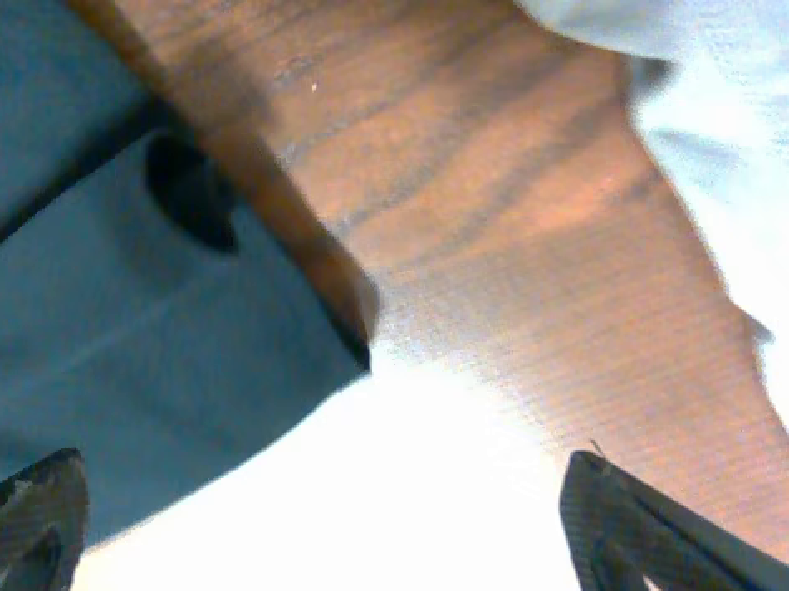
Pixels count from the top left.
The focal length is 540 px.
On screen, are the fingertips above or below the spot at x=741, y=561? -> above
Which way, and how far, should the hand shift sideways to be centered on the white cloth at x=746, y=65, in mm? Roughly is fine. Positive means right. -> 98
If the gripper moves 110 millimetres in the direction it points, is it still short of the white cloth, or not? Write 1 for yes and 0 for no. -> 0
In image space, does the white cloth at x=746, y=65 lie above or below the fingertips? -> above
